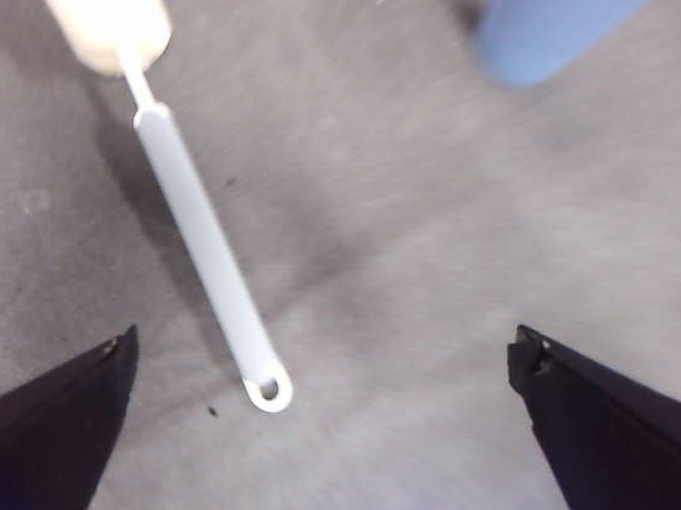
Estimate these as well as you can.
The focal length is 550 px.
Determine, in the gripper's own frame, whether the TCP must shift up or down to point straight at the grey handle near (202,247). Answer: Move the gripper down.
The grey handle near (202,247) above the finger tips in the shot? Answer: Yes.
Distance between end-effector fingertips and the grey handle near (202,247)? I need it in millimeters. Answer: I'd put it at 133mm.
